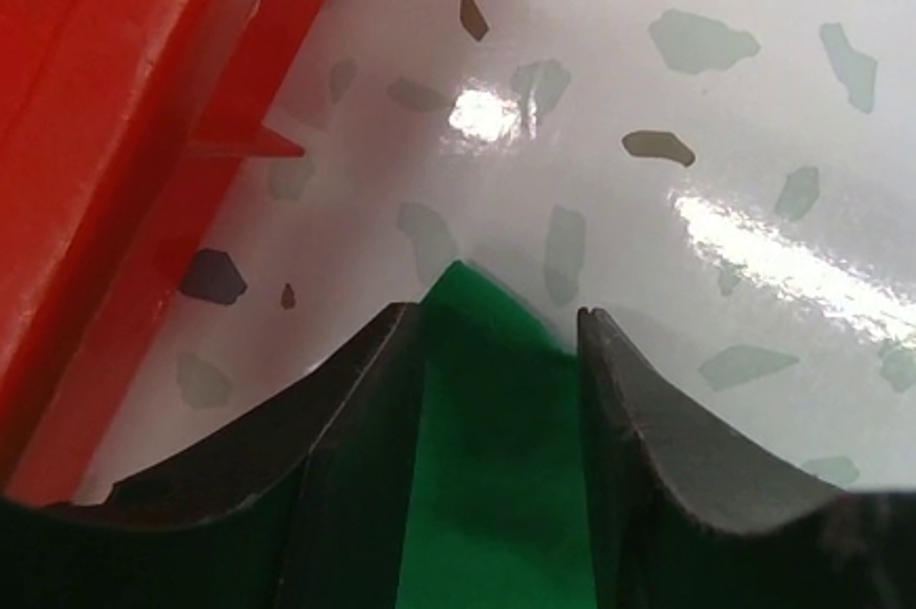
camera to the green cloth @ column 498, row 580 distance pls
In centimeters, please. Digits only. 16.2
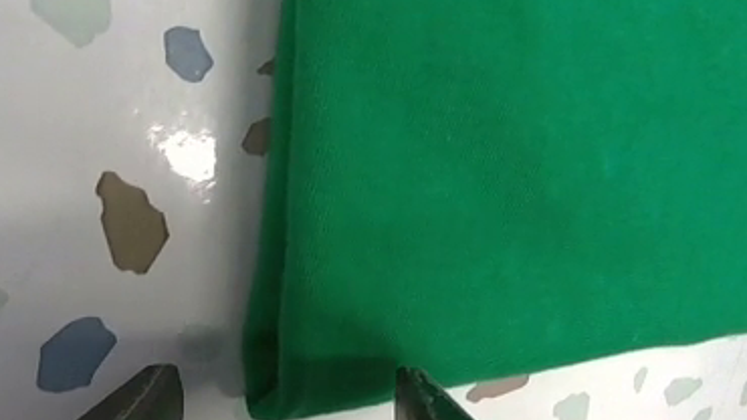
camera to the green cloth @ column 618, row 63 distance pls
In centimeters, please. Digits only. 16.8
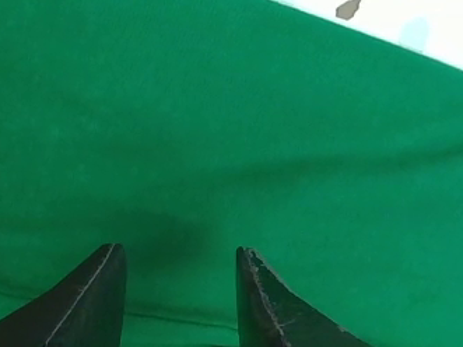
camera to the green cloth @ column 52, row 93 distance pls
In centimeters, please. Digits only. 16.7
